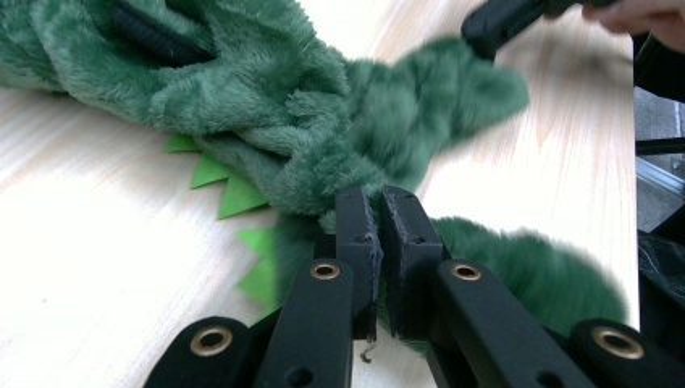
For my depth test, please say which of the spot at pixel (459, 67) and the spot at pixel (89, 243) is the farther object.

the spot at pixel (459, 67)

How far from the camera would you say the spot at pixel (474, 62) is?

7.9 inches

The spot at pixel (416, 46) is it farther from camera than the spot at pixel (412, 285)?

yep

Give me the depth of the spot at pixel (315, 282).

2.7 inches

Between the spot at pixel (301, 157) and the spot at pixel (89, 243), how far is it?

3.7 inches

